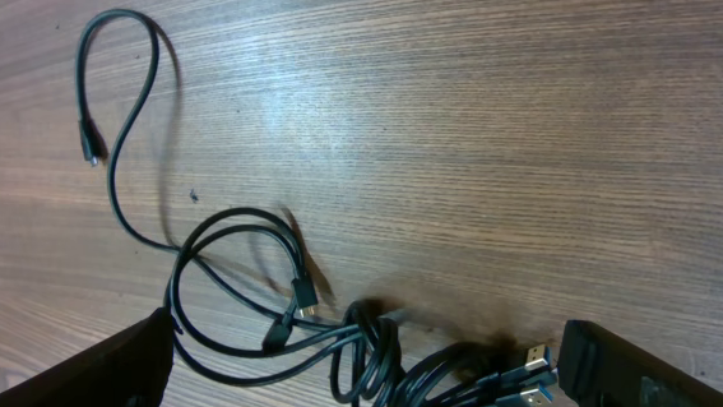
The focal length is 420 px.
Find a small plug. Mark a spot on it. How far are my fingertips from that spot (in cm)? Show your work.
Where the fingertips would meet: pixel (371, 339), depth ≈ 9.5 cm
Small plug: pixel (91, 143), depth ≈ 38.2 cm
Forward = object depth − fingertip depth = 38.2 − 9.5 = 28.7 cm
Right of the fingertips ≈ -26.1 cm
Down from the fingertips ≈ -7.6 cm
Distance = √(forward² + right² + down²) = √(28.7² + (-26.1)² + (-7.6)²) = 39.5 cm
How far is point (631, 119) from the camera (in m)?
0.210
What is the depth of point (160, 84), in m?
0.341
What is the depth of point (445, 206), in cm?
25.7
